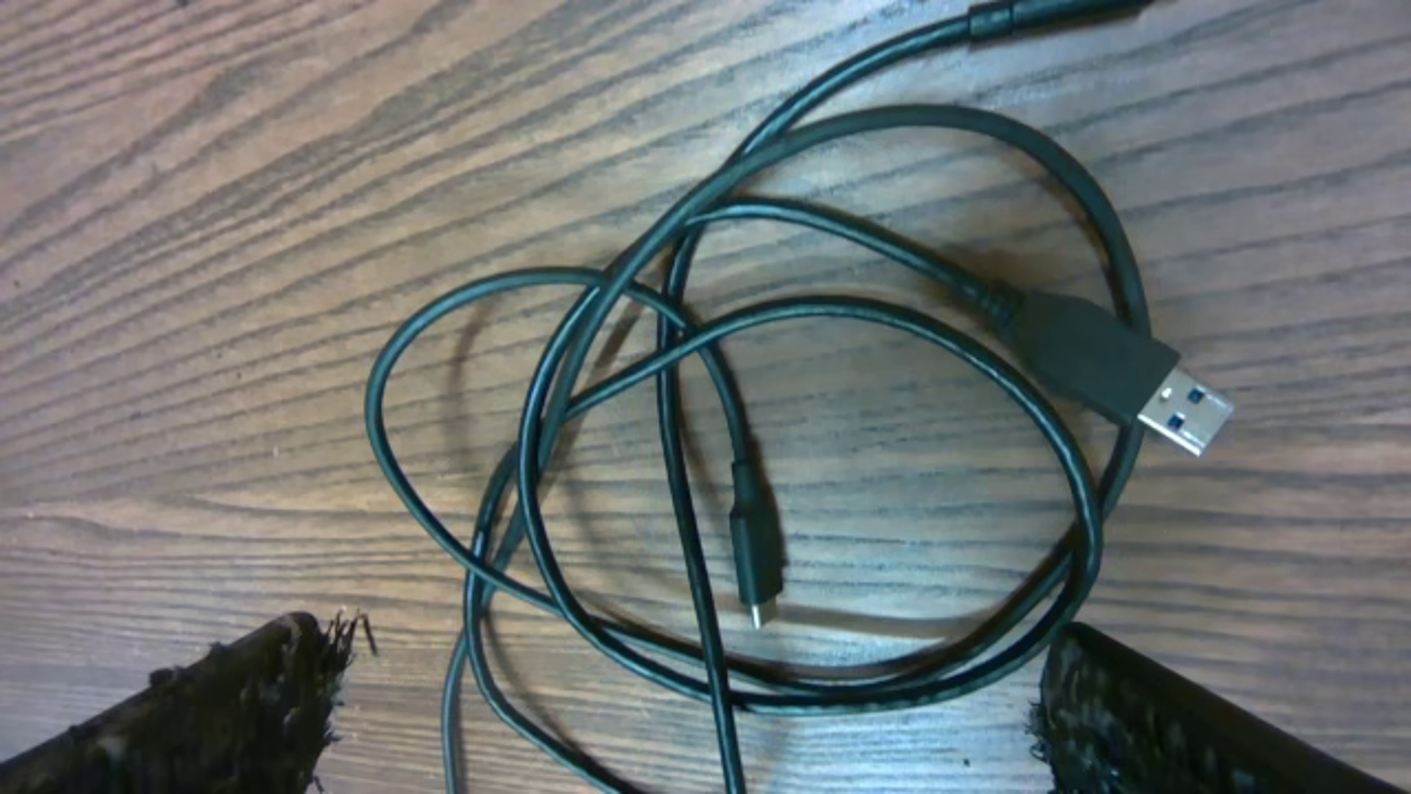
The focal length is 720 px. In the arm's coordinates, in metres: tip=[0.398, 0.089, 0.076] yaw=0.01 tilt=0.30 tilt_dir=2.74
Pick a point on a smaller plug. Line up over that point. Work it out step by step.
Smaller plug: at (757, 537)
Spot straight below the gripper: (795, 438)
Error right in the image ~ -0.007 m
Error up in the image ~ -0.025 m
Image right, in the arm's axes = (cos(yaw), sin(yaw)) = (cos(0.01), sin(0.01)) = (1.000, 0.010)
Image up, in the arm's axes = (-sin(yaw), cos(yaw)) = (-0.010, 1.000)
Move = error right * image right + error up * image up = -0.007 * (1.000, 0.010) + (-0.025) * (-0.010, 1.000) = (-0.007, -0.025) m
New position = tip + move = (0.398, 0.089) + (-0.007, -0.025) = (0.391, 0.064) m
Length of the move = sqrt((-0.007)**2 + (-0.025)**2) = 0.026 m
Lined up to begin with (within 0.02 m)? 0.026 >= 0.02, so no
